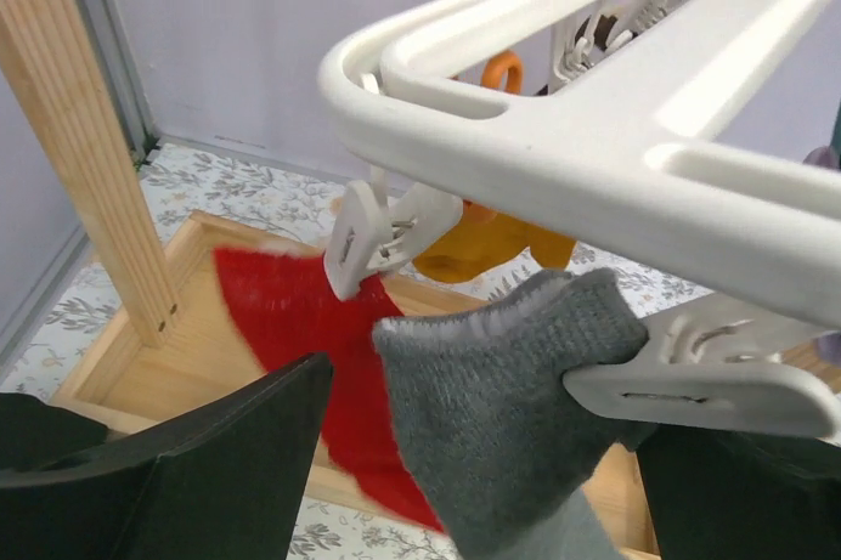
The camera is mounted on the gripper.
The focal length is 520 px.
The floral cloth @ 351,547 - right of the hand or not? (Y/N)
N
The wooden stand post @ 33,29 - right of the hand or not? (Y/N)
N
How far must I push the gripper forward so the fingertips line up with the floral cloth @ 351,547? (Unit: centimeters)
4.4 centimeters
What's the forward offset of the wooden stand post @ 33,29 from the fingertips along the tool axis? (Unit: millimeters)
192 millimeters
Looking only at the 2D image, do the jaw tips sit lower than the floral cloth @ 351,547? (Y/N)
N
